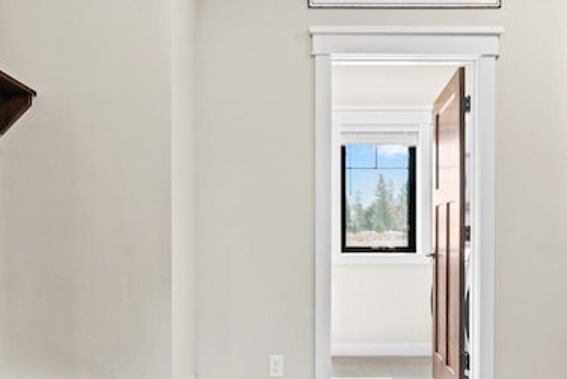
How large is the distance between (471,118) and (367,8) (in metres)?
0.82

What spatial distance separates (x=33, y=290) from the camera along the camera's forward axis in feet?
9.15

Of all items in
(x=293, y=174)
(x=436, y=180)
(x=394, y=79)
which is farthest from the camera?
(x=394, y=79)

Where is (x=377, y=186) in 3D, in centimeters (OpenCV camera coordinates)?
(85, -2, 622)

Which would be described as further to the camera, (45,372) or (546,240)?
(546,240)

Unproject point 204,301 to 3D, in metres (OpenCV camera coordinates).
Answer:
(-0.42, 0.59, 3.62)

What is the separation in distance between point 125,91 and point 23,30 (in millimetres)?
495

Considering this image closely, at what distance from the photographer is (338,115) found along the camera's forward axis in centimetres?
605

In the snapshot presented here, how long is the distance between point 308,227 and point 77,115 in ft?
4.51

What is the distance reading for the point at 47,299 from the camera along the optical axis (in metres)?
2.79

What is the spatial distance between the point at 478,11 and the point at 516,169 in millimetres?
863

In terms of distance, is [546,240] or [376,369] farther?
[376,369]

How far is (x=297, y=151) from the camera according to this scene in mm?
3681

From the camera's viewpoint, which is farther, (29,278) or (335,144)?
(335,144)

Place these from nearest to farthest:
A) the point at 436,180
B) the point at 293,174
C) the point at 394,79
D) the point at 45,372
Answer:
the point at 45,372
the point at 293,174
the point at 436,180
the point at 394,79

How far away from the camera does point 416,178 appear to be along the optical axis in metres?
6.18

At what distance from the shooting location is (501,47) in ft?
12.3

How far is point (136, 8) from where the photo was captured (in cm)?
288

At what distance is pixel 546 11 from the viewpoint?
376 centimetres

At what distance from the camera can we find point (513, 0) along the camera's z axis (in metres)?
3.76

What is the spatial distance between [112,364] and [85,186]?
2.44 feet

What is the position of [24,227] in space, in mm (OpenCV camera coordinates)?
(-1069, 156, 2809)

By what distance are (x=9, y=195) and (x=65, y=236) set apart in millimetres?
285
